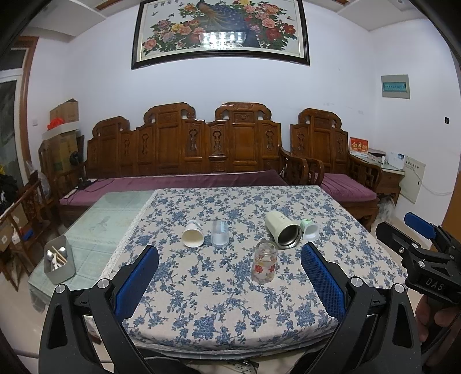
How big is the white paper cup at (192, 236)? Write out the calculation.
Actual span ≈ 9.5 cm
Edge pixels: (192, 219), (192, 247)
Span in pixels = 247 - 219 = 28 px
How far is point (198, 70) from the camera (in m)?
1.35
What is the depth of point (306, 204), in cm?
80.5
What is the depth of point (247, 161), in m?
1.60
